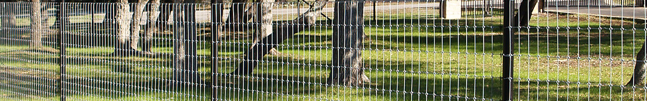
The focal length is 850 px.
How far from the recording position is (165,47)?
6.59 m

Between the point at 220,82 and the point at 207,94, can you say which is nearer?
the point at 220,82

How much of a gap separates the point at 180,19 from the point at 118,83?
3.87 ft

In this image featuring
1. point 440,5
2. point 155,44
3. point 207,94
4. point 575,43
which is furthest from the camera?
point 575,43

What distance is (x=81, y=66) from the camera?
7661 millimetres

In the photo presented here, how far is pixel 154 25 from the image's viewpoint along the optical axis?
684 centimetres

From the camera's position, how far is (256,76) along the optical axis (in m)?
5.89

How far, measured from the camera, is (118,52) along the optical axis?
705 centimetres

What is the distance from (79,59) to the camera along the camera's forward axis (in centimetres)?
768

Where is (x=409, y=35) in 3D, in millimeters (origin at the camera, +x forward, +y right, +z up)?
(10241, 1050, 188)

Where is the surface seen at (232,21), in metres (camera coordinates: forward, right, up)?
(6.62, -0.71, 0.23)

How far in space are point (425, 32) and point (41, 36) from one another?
4.25 m

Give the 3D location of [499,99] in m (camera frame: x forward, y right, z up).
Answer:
(8.09, 1.70, -0.47)

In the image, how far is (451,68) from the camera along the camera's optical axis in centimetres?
1161

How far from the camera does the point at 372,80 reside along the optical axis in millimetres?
10729

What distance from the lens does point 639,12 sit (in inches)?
674

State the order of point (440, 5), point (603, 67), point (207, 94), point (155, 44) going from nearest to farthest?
point (440, 5)
point (155, 44)
point (207, 94)
point (603, 67)

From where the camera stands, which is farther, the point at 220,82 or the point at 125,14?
the point at 125,14

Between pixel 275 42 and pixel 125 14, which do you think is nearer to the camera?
pixel 275 42

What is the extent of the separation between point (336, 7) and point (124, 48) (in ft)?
6.40

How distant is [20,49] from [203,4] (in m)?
3.32

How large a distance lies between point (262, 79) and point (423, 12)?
7.00 feet

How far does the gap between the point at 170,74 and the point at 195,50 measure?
544 millimetres
